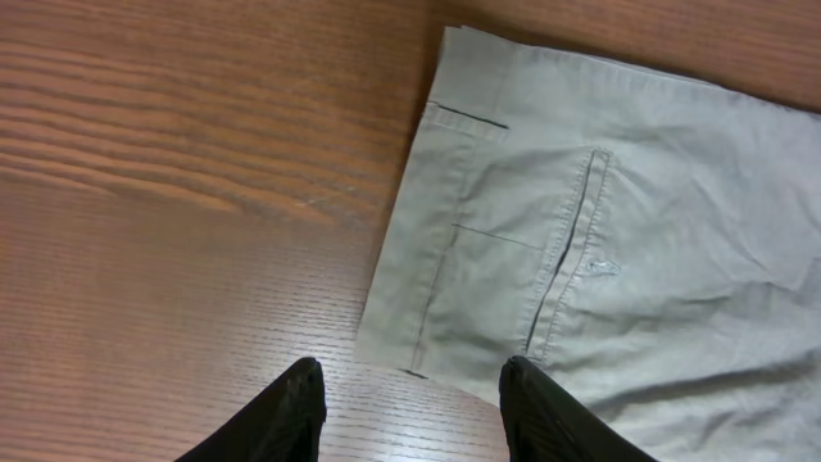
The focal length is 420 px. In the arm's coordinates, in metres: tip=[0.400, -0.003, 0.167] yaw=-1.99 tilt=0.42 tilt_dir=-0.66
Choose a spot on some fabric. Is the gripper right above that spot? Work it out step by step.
Fabric: pixel (603, 248)
Spot straight below the gripper: (383, 271)
Gap right in the picture ≈ 0.149 m
Gap up in the picture ≈ 0.014 m
Picture right, in the arm's axes = (cos(yaw), sin(yaw)) = (cos(-1.99), sin(-1.99)) = (-0.407, -0.913)
Picture up, in the arm's axes = (-sin(yaw), cos(yaw)) = (0.913, -0.407)
Move = gap right · picture right + gap up · picture up = 0.149 · (-0.407, -0.913) + 0.014 · (0.913, -0.407) = (-0.048, -0.142) m
Goal = tip + move = (0.400, -0.003) + (-0.048, -0.142) = (0.352, -0.145) m
Length of the move = √((-0.048)² + (-0.142)²) = 0.150 m
Lined up (within 0.02 m)? 0.150 ≥ 0.02, so no
